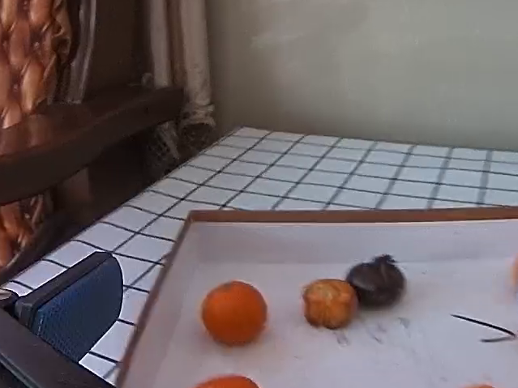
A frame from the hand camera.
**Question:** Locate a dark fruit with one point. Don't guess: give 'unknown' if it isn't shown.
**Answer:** column 377, row 280

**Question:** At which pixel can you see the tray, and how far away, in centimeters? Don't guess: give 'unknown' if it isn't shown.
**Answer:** column 389, row 222, 45.5cm

